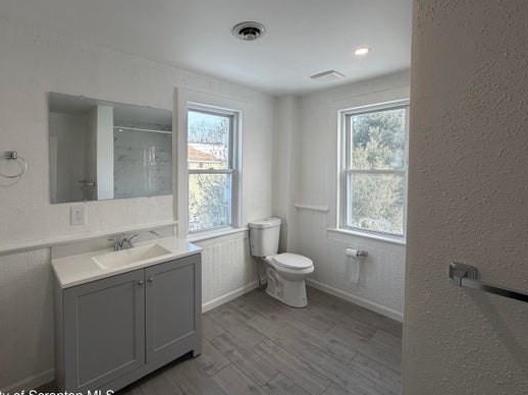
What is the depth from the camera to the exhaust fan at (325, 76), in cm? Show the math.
Opposite edges: (309, 77), (344, 75)
Real span across the view ≈ 33.4 cm
Span in the image = √((344 - 309)² + (77 - 75)²) = 35 px
Focal length ≈ 260 px
Distance = focal length × real span / span in the image = 260 × 33.4 / 35 = 248.1 cm
